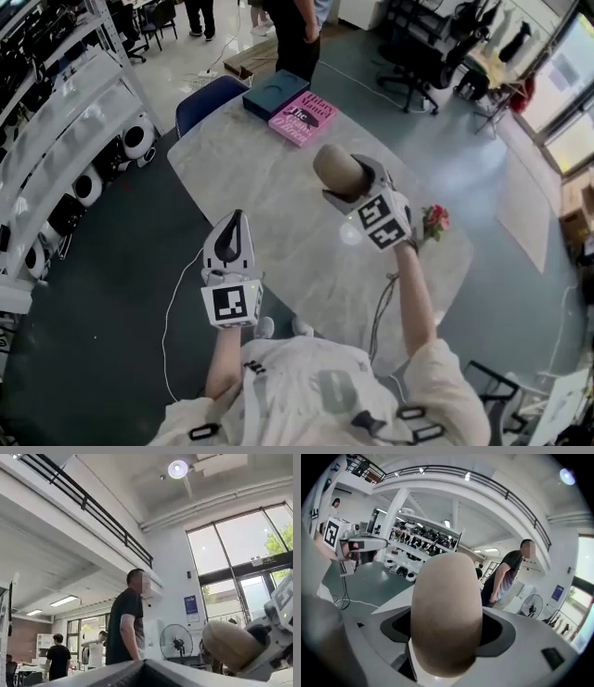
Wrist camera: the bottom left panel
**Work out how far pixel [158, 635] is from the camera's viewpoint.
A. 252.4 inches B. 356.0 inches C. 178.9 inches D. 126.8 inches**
D

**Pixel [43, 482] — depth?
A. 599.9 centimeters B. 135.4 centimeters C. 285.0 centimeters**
B

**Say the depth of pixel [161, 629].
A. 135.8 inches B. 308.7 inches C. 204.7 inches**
A

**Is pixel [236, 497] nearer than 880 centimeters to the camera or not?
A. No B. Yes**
B

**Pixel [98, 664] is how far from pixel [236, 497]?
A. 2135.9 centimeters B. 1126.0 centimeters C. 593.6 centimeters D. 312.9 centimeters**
C

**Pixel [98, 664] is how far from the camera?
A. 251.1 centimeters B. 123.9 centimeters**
A

